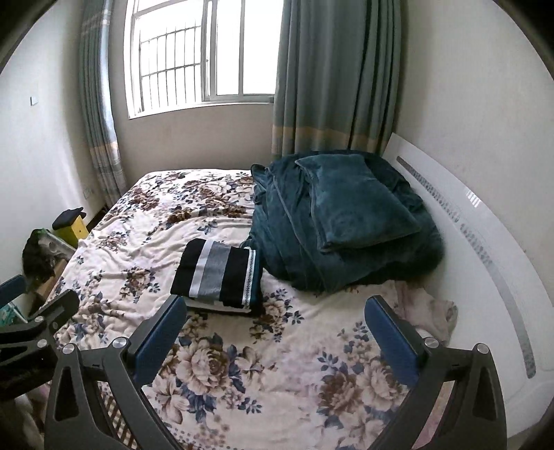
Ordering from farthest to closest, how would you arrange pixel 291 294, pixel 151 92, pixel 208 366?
pixel 151 92
pixel 291 294
pixel 208 366

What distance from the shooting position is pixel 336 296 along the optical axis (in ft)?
2.553

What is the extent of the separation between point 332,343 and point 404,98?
156.9cm

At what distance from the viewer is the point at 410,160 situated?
1.091m

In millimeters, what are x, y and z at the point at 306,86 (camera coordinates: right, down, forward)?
(173, -981, 1220)

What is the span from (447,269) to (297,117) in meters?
1.301

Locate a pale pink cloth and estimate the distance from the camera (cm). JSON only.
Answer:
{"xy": [436, 311], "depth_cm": 62.6}

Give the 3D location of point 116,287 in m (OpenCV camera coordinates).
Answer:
(-0.675, 0.230, 0.671)

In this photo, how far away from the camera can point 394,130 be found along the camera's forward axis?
4.331ft

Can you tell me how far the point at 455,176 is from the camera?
0.734 metres

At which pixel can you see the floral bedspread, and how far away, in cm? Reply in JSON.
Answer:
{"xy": [145, 221], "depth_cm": 100.0}

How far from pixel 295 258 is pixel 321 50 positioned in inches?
53.40

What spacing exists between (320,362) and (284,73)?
1.591 metres

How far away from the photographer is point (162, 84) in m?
1.364

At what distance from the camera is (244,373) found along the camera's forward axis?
0.547 metres

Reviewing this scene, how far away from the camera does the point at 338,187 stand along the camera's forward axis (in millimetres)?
903

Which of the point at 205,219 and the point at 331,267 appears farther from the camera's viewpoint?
the point at 205,219

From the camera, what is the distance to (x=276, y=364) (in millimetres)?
579

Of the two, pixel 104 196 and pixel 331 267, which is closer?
pixel 331 267

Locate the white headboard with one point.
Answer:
(484, 242)
